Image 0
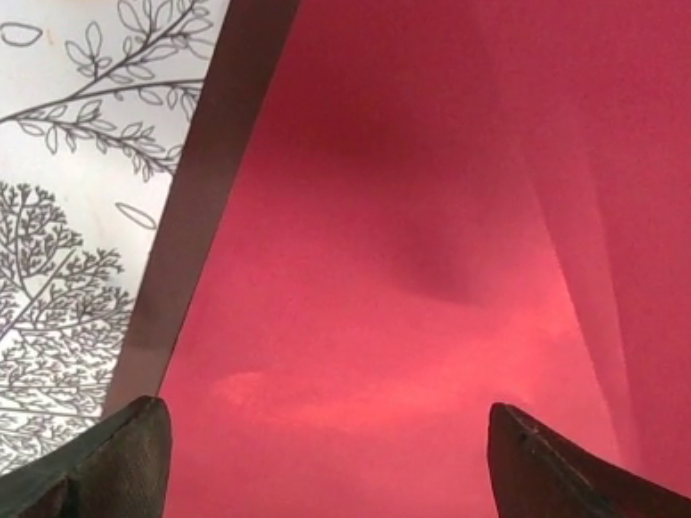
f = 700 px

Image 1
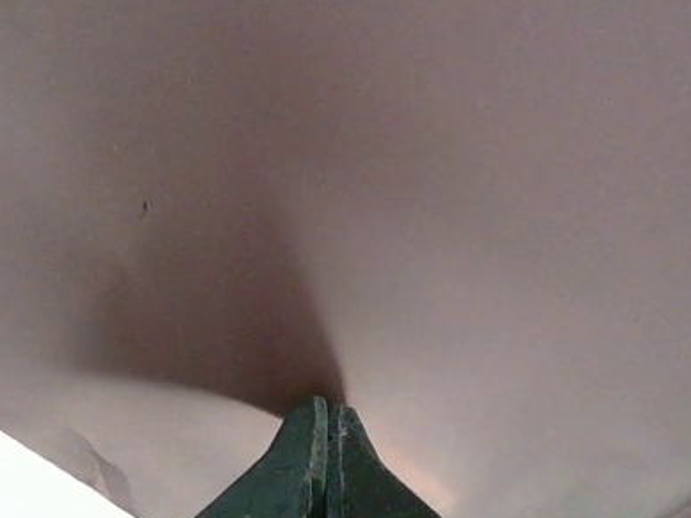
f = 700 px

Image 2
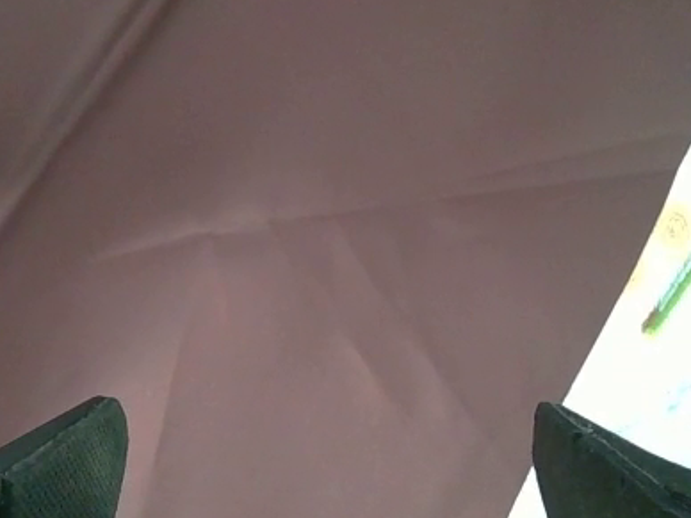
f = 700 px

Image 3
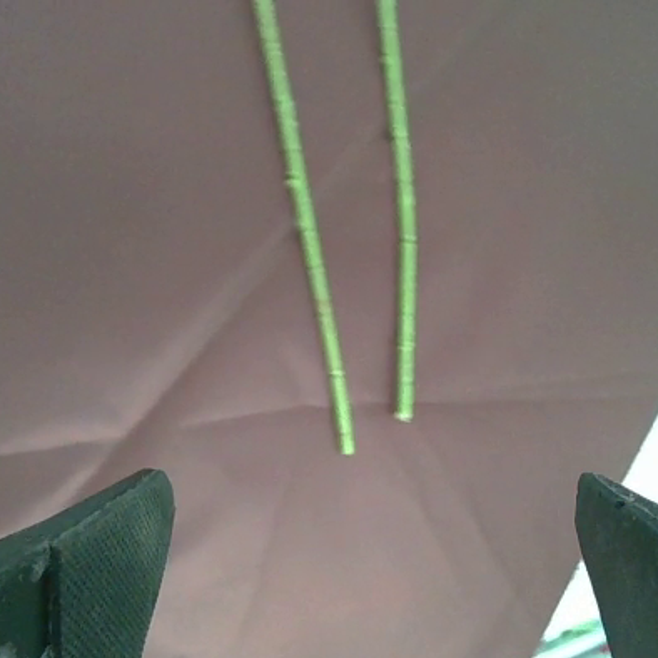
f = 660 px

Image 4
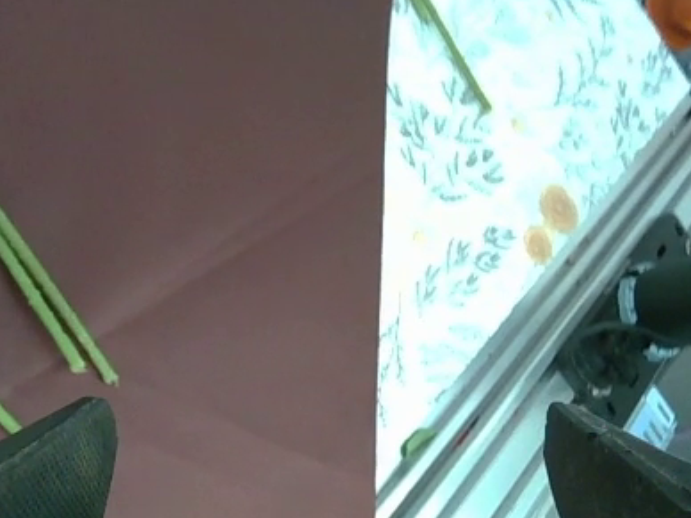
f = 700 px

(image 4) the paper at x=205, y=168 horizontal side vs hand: Left.
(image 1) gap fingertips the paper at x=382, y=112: 63 millimetres.
